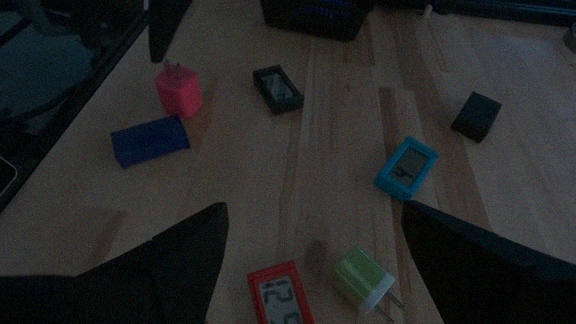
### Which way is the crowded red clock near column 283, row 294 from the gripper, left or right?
Left

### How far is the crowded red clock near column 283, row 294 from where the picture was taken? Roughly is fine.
199 mm

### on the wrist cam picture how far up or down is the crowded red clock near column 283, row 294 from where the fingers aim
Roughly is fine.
100 mm down

